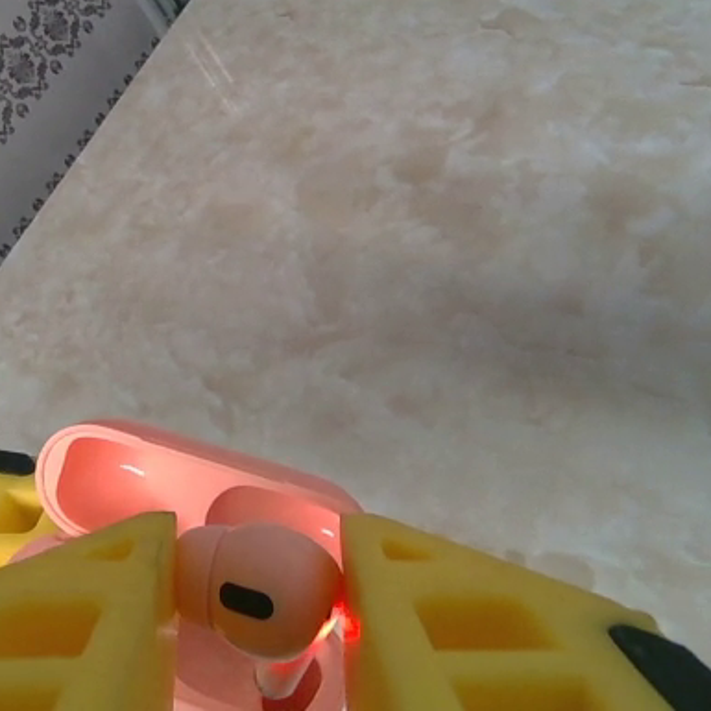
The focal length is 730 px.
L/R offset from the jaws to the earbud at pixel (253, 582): Left 0.1cm.
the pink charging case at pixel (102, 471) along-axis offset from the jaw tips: 3.1cm.
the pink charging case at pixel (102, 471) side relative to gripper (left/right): Left.
